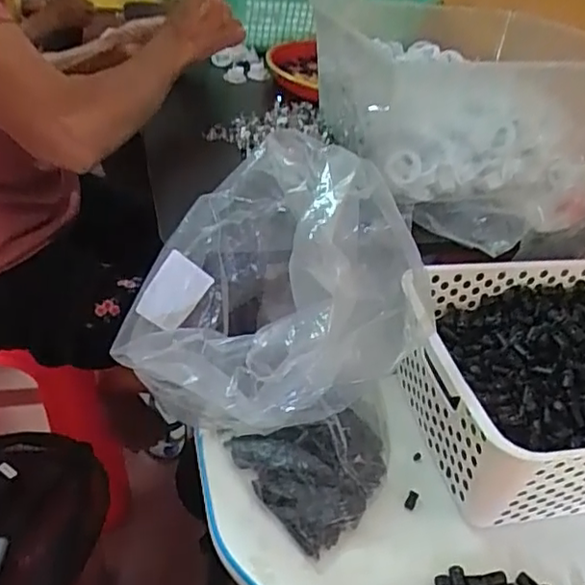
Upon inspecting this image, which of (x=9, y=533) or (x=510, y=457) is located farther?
(x=9, y=533)

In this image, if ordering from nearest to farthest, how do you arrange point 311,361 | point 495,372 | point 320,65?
point 311,361 < point 495,372 < point 320,65

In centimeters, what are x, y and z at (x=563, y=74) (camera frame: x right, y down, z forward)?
(29.2, -23.5, 66.6)

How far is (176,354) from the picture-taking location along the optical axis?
1.587 ft

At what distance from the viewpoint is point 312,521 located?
45.6 centimetres

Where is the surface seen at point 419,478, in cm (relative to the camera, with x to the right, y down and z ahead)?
(10.5, 15.4, 51.3)

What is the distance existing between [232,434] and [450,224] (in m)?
0.31

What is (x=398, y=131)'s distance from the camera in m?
0.71

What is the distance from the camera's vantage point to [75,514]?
767mm

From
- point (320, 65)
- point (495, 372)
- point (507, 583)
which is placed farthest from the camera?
point (320, 65)

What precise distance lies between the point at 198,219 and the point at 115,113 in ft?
0.51

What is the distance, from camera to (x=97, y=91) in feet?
2.06

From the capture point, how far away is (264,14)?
1097 mm

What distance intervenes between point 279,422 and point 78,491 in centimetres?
48.1

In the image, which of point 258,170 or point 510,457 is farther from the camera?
point 258,170

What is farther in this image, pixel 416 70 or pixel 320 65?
pixel 320 65

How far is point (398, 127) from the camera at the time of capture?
2.316ft

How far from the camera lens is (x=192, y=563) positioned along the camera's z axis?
104.3 cm

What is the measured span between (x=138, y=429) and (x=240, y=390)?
82.9 centimetres

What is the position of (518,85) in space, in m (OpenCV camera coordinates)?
(0.248, -0.228, 0.680)

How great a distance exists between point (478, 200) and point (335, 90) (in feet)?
1.02

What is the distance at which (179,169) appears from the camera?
91.3 centimetres

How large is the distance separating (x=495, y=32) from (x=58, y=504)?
1.00m
